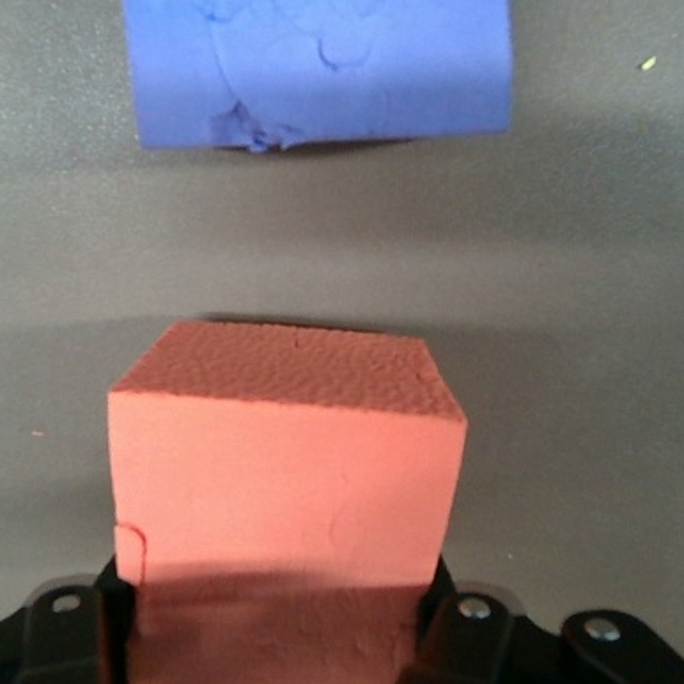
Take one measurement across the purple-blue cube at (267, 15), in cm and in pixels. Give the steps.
Actual size ~ 6.1 cm
Endpoints: (123, 15), (509, 15)
Apparent size = 509 - 123 = 386 px
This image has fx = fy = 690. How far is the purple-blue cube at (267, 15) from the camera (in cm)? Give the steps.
Distance = focal length * actual size / apparent size = 690 * 6.1 / 386 = 10.9 cm
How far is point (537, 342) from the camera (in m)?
0.183
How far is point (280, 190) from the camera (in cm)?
17.2
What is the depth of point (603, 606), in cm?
20.2
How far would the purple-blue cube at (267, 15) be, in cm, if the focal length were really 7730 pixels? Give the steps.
Distance = focal length * actual size / apparent size = 7730 * 6.1 / 386 = 122.2 cm
